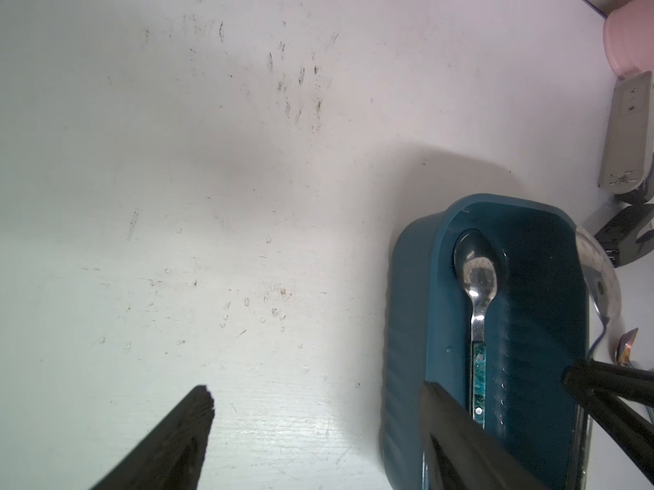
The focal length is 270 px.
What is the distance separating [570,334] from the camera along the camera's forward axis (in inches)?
9.55

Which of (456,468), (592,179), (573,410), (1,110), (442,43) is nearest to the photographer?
(456,468)

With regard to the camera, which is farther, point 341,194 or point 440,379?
point 440,379

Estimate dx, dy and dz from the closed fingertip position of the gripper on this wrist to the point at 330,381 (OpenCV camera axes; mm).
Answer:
(5, 53, 125)

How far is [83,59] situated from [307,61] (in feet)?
0.488

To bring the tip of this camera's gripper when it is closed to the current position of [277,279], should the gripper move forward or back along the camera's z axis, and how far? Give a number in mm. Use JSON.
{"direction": "forward", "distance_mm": 111}

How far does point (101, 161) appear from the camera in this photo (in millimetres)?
168

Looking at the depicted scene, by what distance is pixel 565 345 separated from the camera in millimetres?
245

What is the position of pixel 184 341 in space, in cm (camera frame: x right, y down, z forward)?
(-9.6, 6.1, 18.3)

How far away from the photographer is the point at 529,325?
268 millimetres

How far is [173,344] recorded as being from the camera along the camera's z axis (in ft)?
0.593

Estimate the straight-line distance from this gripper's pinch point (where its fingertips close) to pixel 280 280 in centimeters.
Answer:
11.9

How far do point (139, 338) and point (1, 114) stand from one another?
145 millimetres

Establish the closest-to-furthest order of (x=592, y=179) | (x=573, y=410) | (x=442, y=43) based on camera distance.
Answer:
1. (x=573, y=410)
2. (x=442, y=43)
3. (x=592, y=179)

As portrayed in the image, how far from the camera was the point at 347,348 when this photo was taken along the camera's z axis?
227mm

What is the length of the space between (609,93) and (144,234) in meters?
0.563

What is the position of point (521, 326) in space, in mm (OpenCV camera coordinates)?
(189, 75, 275)

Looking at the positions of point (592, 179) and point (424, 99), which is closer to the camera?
point (424, 99)

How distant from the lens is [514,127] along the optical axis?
30.6cm

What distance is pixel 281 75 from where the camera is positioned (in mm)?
211

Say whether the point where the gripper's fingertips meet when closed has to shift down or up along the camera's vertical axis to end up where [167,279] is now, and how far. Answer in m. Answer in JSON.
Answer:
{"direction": "up", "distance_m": 0.028}

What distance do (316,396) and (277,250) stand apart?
112mm

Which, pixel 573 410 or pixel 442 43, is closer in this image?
pixel 573 410

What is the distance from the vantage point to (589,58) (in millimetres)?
360

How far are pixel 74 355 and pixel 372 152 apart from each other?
24.8 centimetres

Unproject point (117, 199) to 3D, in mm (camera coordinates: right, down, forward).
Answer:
(-133, -27, 170)

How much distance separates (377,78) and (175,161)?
180mm
